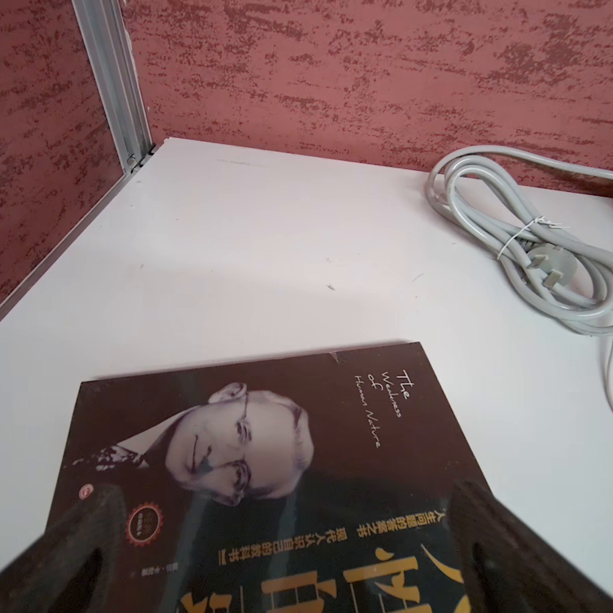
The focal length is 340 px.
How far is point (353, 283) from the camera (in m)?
0.28
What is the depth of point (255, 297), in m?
0.27
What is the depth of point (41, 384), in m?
0.21
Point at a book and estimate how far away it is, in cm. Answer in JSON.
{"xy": [277, 424], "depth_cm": 18.9}
